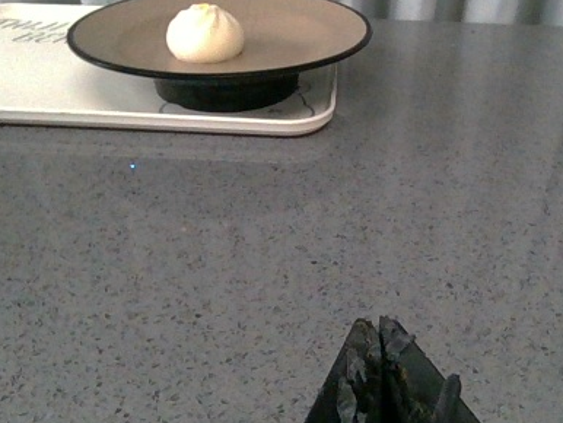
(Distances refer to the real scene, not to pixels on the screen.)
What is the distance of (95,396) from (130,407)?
15 mm

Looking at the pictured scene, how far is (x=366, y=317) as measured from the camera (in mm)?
255

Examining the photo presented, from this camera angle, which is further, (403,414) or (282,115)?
(282,115)

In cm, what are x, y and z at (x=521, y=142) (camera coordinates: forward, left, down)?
(40.4, -17.1, -4.9)

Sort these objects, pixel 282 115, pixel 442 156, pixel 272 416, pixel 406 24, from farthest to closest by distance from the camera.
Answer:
1. pixel 406 24
2. pixel 282 115
3. pixel 442 156
4. pixel 272 416

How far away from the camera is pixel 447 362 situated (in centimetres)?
23.2

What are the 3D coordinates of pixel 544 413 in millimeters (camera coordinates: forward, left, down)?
(210, -98, 75)

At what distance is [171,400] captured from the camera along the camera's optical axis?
220 millimetres

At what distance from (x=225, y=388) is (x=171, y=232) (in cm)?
11.3

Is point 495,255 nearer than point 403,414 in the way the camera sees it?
No

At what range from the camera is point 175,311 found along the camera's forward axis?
0.857 ft

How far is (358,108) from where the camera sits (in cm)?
45.6

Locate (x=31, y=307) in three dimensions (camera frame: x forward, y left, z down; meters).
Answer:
(0.267, 0.112, 0.043)

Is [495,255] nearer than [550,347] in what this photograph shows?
No

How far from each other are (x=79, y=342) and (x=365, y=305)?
12.3 centimetres

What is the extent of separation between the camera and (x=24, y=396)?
0.733 ft

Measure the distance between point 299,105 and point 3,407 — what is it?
0.980ft

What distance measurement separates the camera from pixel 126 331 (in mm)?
251

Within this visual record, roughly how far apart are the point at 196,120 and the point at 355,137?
0.366 feet

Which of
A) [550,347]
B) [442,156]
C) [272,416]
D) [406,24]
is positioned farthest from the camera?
[406,24]

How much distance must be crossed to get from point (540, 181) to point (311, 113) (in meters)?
0.17

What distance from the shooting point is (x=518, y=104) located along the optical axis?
46.5 centimetres

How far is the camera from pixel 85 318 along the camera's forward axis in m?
0.26
